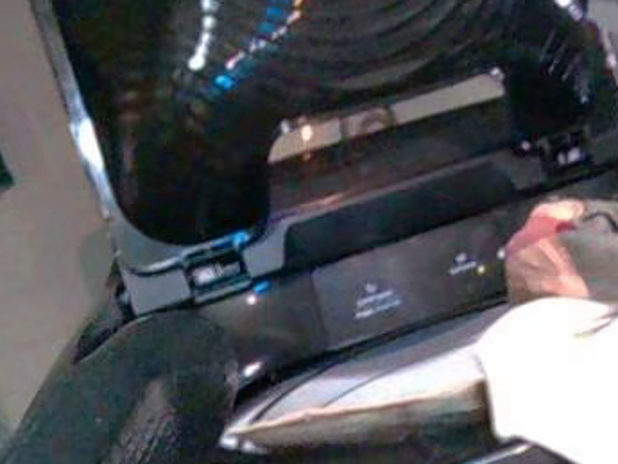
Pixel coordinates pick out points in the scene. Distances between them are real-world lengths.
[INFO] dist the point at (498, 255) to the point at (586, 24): 23.4 centimetres
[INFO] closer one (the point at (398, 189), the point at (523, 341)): The point at (523, 341)
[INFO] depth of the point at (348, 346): 70.4 centimetres
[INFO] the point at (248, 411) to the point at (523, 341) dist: 39.9 centimetres
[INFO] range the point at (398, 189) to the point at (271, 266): 13.8 centimetres
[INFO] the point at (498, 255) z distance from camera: 71.0 centimetres
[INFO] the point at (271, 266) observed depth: 66.8 centimetres
